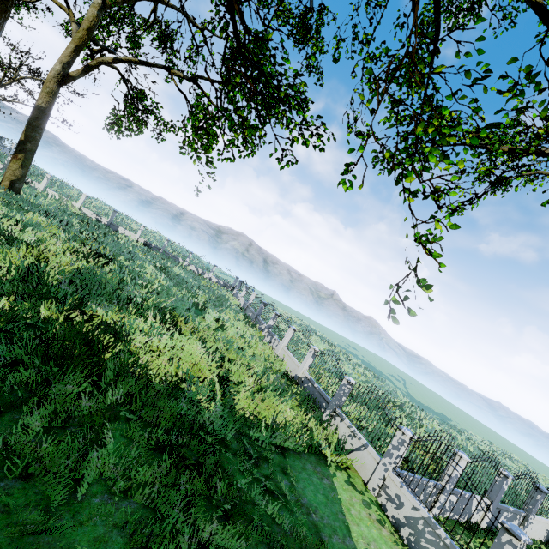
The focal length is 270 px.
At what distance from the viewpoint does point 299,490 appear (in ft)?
23.2

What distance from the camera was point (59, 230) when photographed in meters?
16.9

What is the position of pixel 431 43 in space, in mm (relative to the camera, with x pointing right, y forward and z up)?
(3683, 6457, 5438)

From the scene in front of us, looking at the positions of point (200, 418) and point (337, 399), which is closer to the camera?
point (200, 418)

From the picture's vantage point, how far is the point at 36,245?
1231cm

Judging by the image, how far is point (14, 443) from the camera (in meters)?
4.34

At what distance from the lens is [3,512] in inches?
140

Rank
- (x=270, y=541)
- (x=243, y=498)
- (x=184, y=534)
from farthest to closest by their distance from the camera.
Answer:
(x=243, y=498) > (x=270, y=541) > (x=184, y=534)

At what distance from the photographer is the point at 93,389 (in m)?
6.49

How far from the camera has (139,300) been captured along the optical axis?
45.0 feet

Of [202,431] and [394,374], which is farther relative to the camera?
[394,374]

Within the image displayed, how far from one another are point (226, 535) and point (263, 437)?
3.40 meters

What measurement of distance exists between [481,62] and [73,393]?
38.0ft

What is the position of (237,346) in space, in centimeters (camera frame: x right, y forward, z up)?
(-194, 1427, -372)

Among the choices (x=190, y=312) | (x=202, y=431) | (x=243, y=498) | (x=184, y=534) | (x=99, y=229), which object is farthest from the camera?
(x=99, y=229)

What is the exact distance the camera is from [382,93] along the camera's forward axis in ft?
20.3

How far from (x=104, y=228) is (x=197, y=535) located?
95.1 ft

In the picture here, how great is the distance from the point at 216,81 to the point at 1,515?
26.5 metres

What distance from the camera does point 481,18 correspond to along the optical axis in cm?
560

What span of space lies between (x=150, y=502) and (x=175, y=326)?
775 centimetres

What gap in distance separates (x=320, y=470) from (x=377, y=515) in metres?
1.88

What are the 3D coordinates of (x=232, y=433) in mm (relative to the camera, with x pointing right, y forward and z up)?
(-1131, 7465, -4327)

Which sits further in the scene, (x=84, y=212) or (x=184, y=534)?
(x=84, y=212)
